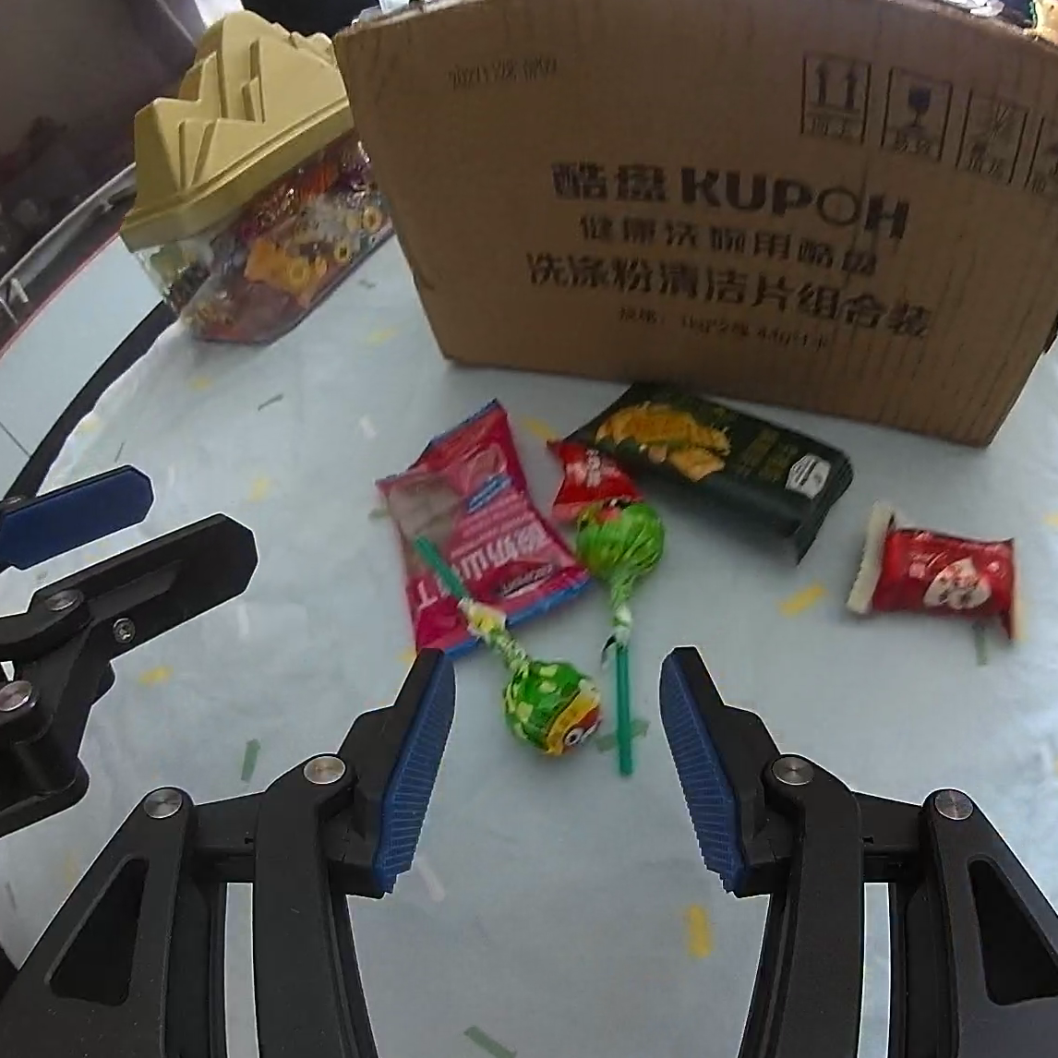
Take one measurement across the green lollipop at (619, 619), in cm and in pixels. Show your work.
Physical size: about 7.3 cm
Edge pixels: (619, 500), (619, 770)
Size in pixels = 770 - 500 = 270 px
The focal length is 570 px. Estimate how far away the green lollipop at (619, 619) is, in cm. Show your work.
Distance = focal length * physical size / size in pixels = 570 * 7.3 / 270 = 15.4 cm
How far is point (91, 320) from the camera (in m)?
0.808
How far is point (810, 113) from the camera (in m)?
0.104
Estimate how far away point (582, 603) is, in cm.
16.7
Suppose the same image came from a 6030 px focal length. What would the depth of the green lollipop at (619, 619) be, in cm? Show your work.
Distance = focal length * physical size / size in pixels = 6030 * 7.3 / 270 = 163.0 cm
